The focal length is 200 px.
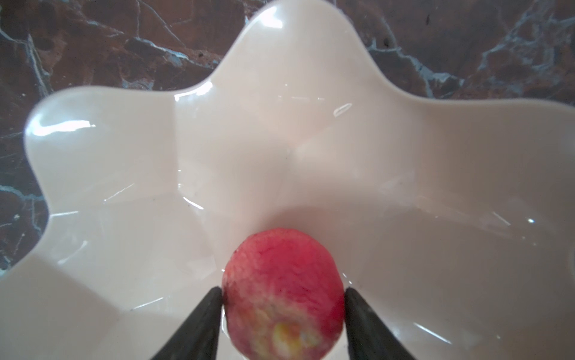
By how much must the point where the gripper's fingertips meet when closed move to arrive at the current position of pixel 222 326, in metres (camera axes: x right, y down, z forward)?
(-0.035, 0.034, 0.032)

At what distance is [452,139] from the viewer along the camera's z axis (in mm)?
78

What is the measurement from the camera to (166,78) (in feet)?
0.468

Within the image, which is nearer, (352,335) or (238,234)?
(352,335)

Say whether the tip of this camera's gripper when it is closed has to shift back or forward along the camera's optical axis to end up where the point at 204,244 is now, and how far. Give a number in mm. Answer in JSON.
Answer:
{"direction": "forward", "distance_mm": 28}

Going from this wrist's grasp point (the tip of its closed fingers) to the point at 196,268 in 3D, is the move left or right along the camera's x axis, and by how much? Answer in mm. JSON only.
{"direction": "left", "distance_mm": 50}

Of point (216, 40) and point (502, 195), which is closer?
point (502, 195)

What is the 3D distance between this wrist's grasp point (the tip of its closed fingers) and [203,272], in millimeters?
54

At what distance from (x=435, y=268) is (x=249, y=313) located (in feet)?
0.305

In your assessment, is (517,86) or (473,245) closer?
(473,245)

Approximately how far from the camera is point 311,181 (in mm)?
114

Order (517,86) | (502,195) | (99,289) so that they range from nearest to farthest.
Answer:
(502,195) → (99,289) → (517,86)

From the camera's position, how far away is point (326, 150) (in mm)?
103

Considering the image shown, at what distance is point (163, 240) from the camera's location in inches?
4.47

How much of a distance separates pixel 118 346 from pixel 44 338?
30 mm

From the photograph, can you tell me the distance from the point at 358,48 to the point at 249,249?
3.39 inches

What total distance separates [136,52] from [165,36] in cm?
2.4

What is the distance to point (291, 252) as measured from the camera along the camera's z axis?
0.087m

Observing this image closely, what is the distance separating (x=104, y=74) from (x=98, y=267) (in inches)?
4.98

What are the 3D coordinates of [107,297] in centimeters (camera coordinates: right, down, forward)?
(-9.0, 5.7, 10.5)

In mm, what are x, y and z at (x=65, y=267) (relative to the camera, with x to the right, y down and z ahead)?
(-100, 38, 94)

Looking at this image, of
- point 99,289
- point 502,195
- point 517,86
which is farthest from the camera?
point 517,86

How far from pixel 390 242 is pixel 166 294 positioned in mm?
131

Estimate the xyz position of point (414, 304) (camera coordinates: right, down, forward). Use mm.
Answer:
(73, 63, 109)

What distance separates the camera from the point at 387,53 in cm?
13.3

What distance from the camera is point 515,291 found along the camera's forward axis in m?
0.083

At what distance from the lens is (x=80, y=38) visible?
148mm
